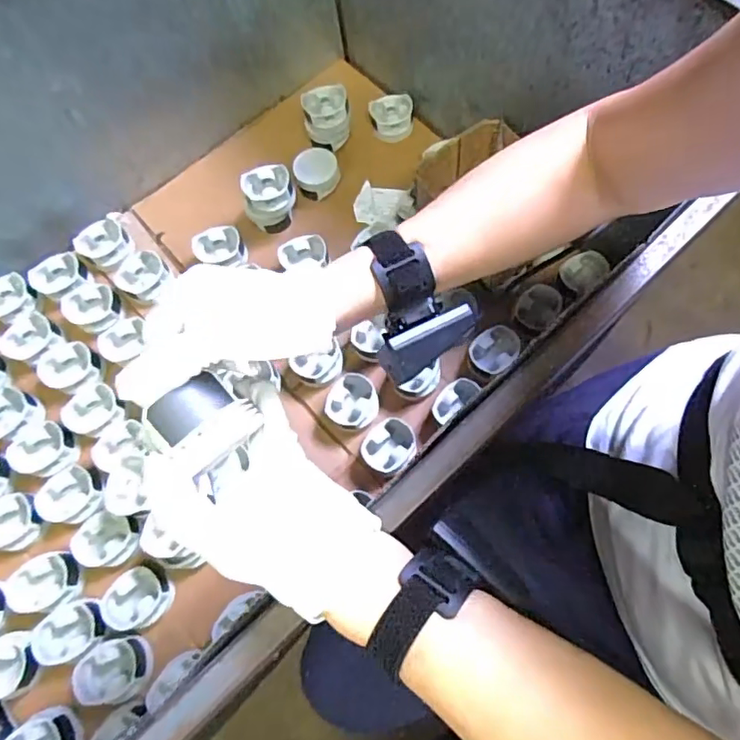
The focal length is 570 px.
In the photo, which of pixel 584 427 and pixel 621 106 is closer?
pixel 621 106

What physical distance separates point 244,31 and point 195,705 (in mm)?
930

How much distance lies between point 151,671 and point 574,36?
94.2cm

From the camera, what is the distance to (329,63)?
3.363 ft

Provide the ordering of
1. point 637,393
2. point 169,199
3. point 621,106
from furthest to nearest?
point 169,199 > point 637,393 > point 621,106

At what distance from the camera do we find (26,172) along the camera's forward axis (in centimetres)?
86.8

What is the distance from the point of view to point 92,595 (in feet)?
2.63

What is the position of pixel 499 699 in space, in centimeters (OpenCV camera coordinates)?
(6.2, 15.2, 27.0)

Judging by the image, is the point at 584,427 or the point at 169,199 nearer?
the point at 584,427

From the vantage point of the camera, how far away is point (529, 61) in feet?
2.36

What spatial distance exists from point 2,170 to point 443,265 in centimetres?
77.4

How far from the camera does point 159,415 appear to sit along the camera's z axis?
1.158 feet

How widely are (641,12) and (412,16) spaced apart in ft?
1.37

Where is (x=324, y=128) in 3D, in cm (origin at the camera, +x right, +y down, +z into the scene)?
(-7.3, -40.9, 93.7)

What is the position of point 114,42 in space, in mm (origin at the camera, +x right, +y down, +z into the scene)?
(-357, -465, 799)

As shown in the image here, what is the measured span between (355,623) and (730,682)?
8.26 inches

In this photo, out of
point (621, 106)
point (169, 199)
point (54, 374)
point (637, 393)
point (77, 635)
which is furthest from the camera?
point (169, 199)

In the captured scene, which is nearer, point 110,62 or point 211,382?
point 211,382

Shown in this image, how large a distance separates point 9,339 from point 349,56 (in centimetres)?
75.8

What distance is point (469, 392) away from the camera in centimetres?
80.8

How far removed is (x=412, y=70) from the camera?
0.93 meters

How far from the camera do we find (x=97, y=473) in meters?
0.84

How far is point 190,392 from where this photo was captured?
0.36m
